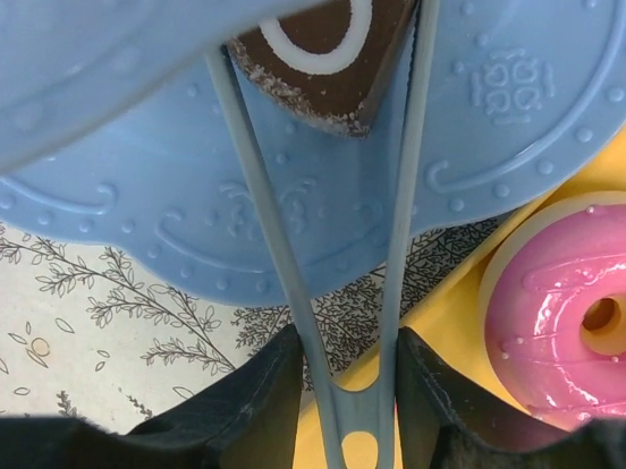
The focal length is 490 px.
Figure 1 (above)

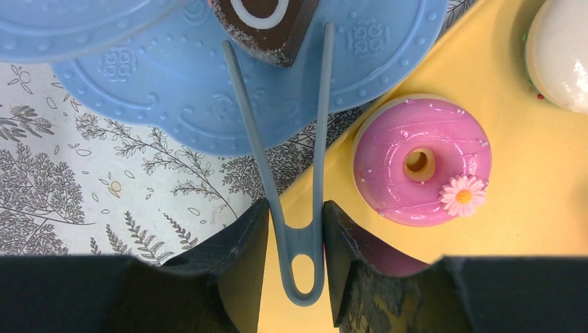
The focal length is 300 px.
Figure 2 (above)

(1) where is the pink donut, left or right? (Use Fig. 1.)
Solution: Right
